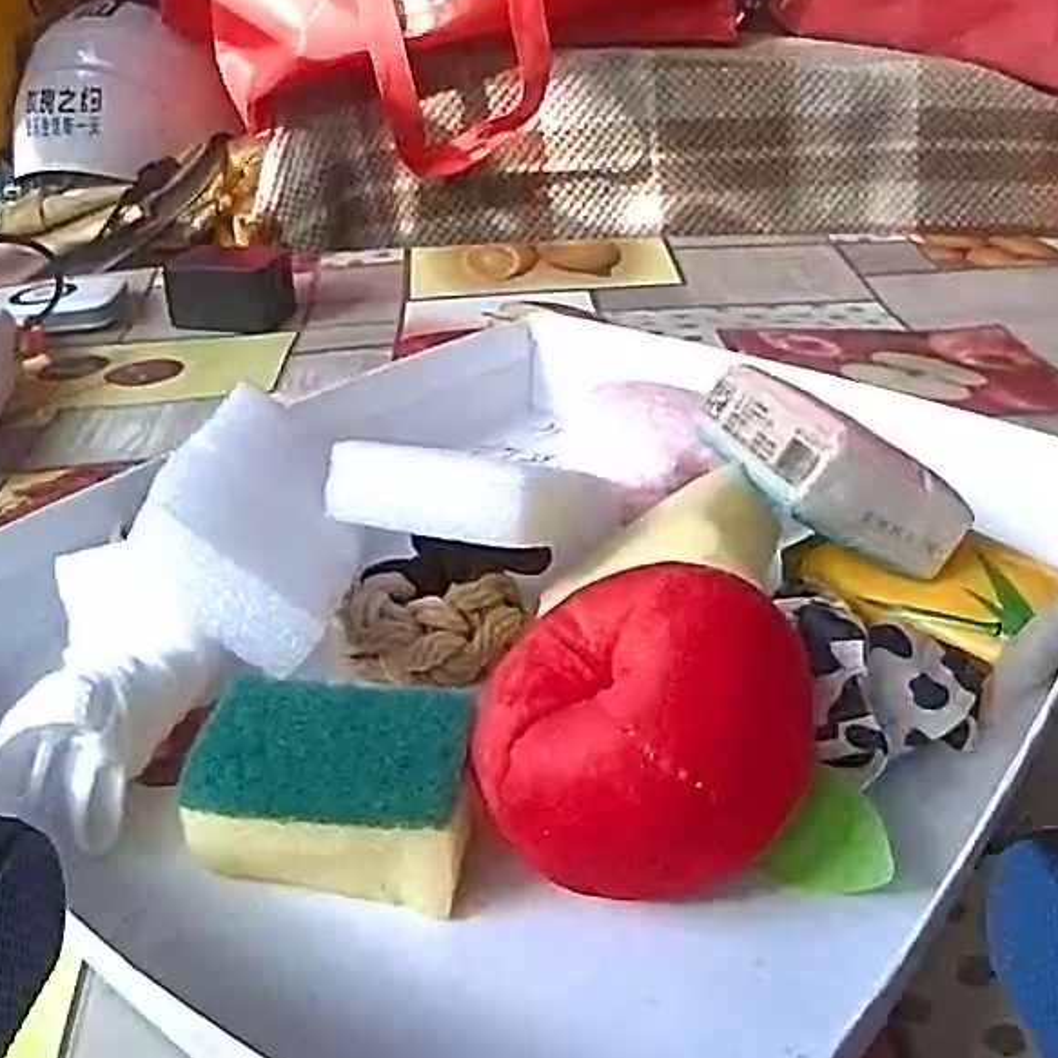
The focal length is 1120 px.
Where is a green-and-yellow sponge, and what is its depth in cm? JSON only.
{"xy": [327, 795], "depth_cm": 21.4}
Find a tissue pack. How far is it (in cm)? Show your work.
Location: (832, 483)
Edge pixels: (797, 526), (861, 424)
Apparent size = √((861 − 797)² + (526 − 424)²) = 120 px
Physical size ≈ 2.9 cm
Distance = focal length × physical size / apparent size = 1120 × 2.9 / 120 = 27.1 cm
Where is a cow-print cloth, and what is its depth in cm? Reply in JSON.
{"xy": [877, 688], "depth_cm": 23.8}
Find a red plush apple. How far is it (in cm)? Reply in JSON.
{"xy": [646, 737], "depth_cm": 19.5}
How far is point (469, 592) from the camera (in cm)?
28.6
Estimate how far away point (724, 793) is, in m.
0.19
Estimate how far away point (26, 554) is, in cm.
29.9
